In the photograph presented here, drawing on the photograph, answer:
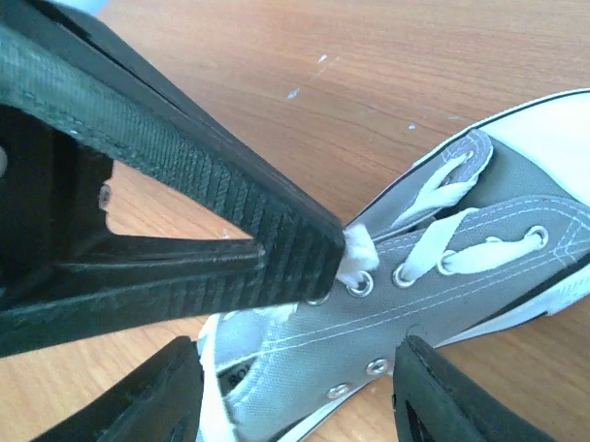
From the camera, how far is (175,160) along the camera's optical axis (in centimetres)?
6.2

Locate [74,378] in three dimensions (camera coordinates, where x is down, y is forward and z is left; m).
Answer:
(0.104, 0.246, 0.145)

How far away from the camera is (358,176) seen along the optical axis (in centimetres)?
23.3

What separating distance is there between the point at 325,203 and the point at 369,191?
2.7 centimetres

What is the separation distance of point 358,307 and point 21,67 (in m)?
0.115

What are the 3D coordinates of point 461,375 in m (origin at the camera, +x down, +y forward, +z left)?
(0.028, 0.069, -0.030)

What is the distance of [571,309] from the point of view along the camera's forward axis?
0.160 meters

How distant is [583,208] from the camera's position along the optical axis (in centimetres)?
13.5

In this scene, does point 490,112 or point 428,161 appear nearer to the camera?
point 428,161

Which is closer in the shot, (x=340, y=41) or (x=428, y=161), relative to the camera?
(x=428, y=161)

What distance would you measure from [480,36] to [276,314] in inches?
9.00

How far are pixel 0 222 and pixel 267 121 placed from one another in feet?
0.778

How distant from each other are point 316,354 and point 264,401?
0.081ft

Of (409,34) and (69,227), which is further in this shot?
(409,34)

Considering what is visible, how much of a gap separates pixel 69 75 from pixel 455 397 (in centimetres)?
7.7

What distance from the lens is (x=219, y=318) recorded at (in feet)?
0.481

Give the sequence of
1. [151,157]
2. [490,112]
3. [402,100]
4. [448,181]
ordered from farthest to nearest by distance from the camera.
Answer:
[402,100] → [490,112] → [448,181] → [151,157]

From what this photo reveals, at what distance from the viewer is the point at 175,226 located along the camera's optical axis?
0.274 metres

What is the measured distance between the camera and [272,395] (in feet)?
0.433

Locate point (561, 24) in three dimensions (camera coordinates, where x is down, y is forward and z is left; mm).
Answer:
(-118, 227, -160)

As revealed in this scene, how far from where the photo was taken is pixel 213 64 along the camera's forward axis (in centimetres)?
35.5

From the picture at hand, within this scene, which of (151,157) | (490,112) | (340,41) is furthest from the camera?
(340,41)

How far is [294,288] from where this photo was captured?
74 millimetres
